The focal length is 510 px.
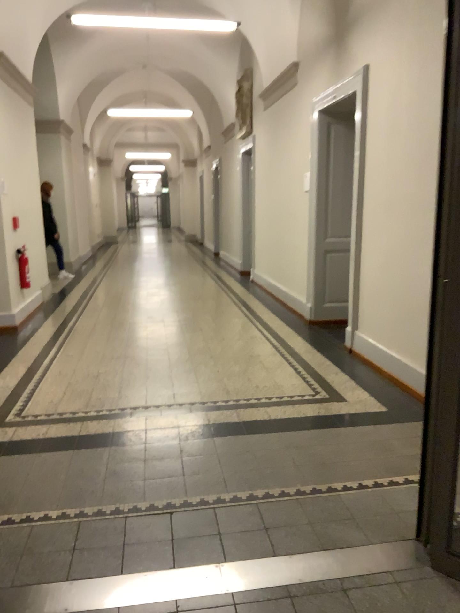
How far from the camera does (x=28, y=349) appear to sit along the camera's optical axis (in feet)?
15.7

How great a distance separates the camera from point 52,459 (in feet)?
9.09

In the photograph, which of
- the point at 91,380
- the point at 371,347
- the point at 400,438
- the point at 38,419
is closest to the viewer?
the point at 400,438

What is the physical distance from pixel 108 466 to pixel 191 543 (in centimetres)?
80

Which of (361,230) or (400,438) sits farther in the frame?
(361,230)

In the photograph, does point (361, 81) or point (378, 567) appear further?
point (361, 81)

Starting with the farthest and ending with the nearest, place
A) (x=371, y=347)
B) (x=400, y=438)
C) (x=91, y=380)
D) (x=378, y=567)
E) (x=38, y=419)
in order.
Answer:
(x=371, y=347), (x=91, y=380), (x=38, y=419), (x=400, y=438), (x=378, y=567)

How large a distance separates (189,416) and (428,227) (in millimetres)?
2010

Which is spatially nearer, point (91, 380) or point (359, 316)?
point (91, 380)

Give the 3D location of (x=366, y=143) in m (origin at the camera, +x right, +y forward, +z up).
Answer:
(1.16, 4.33, 1.32)

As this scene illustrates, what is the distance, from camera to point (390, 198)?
13.1ft

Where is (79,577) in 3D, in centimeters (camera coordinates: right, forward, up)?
(-55, 190, -103)

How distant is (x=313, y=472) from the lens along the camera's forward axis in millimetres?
2629

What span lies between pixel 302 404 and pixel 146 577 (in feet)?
5.95

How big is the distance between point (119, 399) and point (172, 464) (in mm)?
1018

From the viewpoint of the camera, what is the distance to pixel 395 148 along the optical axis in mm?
3900

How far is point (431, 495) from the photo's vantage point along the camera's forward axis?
196cm

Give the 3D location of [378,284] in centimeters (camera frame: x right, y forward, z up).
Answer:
(125, 430, 12)

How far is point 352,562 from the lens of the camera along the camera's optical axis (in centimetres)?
196

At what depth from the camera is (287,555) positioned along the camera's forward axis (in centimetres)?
200

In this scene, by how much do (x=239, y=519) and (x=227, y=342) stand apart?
9.00ft

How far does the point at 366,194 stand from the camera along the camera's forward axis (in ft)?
14.3

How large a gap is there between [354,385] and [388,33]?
273 cm
